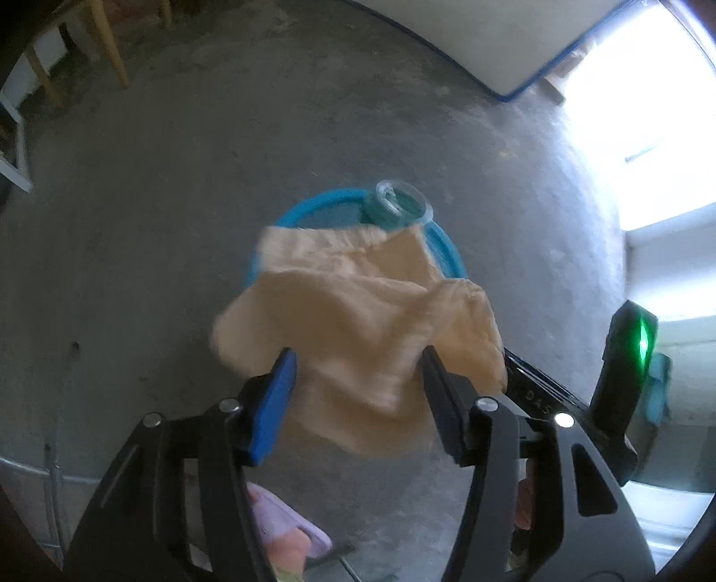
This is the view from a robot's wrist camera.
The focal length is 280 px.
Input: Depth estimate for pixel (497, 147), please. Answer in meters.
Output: 0.644 meters
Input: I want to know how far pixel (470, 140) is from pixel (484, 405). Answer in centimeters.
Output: 74.0 centimeters
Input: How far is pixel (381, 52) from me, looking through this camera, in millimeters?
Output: 613 millimeters
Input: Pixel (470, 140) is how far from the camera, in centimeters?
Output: 62.1 centimeters
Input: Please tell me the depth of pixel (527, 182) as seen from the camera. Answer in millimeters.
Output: 639 millimeters
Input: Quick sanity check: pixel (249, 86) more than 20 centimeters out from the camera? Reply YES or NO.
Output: YES
